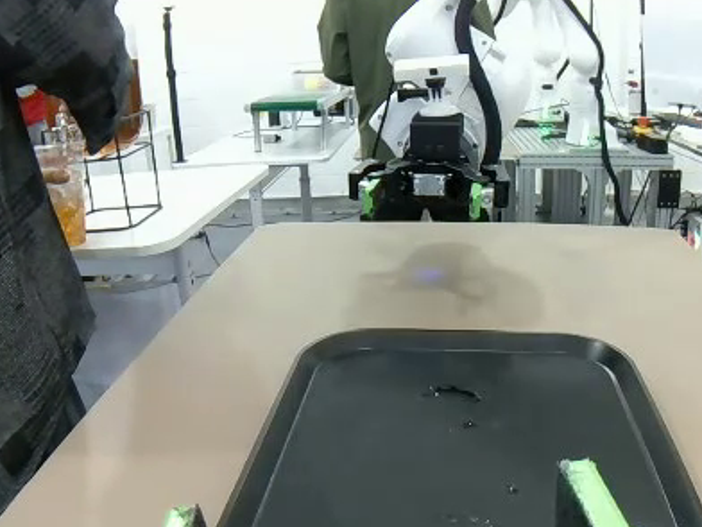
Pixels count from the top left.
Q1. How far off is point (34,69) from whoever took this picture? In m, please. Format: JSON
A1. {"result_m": 0.447}

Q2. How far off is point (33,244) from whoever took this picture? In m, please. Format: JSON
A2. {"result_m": 0.498}

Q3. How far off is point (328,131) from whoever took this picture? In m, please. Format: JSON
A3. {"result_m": 2.766}

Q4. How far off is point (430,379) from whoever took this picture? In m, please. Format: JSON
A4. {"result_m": 0.484}

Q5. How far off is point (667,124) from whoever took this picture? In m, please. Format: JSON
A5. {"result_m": 2.469}

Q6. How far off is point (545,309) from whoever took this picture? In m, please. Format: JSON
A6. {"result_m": 0.603}

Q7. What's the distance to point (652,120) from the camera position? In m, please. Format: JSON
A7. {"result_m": 2.524}

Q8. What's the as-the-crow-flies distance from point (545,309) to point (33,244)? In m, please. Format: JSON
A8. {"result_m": 0.469}

